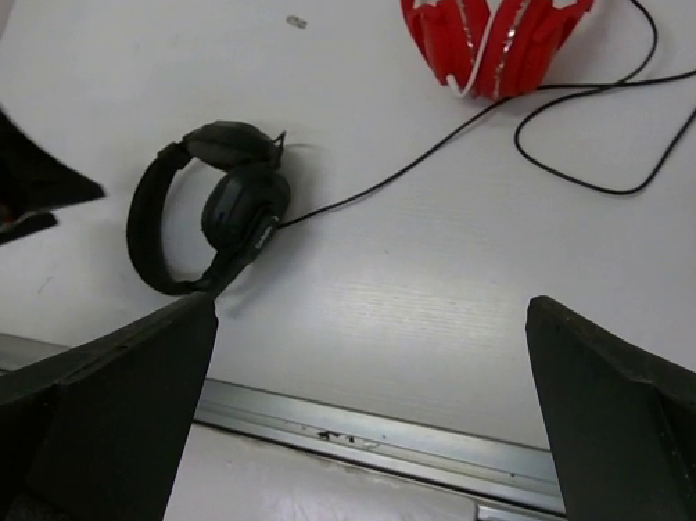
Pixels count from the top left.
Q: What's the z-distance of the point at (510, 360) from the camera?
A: Approximately 0.413 m.
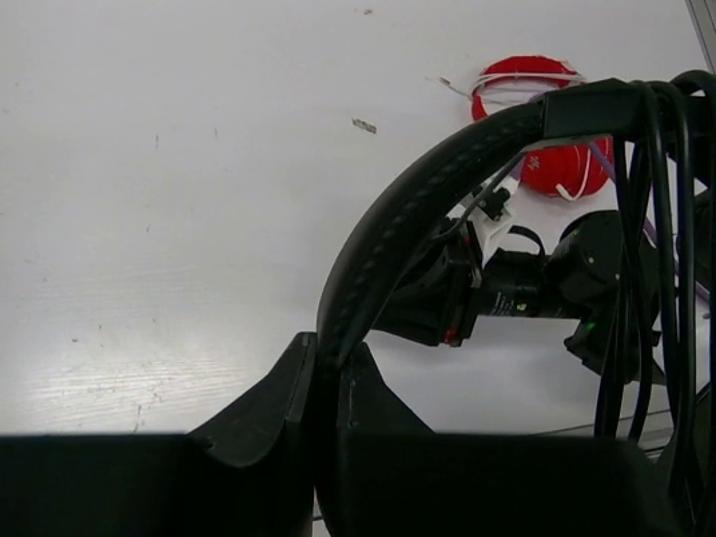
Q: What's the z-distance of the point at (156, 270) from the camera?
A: Approximately 0.537 m.
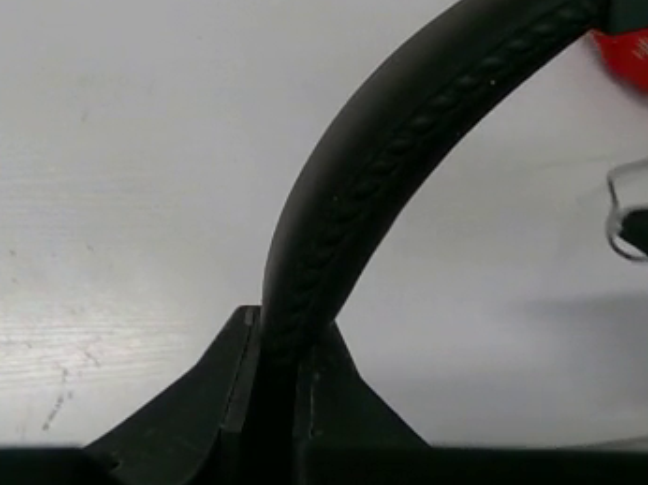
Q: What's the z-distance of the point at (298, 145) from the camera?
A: Approximately 0.560 m.
